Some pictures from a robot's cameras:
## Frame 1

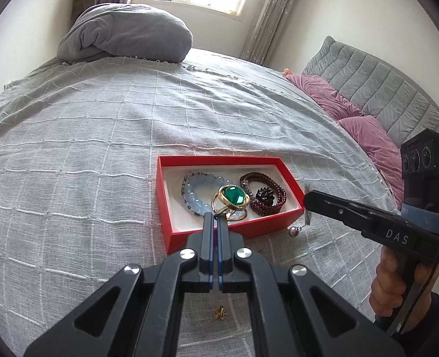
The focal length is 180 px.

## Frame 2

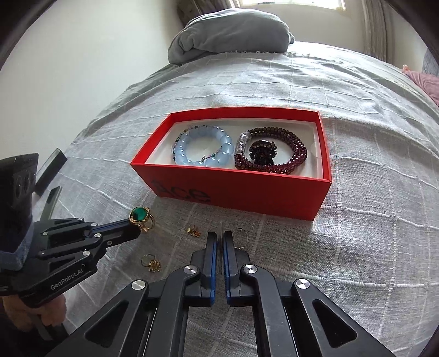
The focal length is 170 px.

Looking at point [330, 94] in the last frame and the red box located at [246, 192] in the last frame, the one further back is point [330, 94] in the last frame.
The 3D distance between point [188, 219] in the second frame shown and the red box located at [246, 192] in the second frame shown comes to 7 cm.
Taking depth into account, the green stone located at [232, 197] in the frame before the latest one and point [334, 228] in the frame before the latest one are 26 cm apart.
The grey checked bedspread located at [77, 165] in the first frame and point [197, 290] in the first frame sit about 24 cm from each other.
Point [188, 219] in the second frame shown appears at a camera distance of 17 cm.
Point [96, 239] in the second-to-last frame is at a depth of 15 cm.
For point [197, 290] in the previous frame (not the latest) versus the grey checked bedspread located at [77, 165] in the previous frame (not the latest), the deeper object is the grey checked bedspread located at [77, 165] in the previous frame (not the latest).
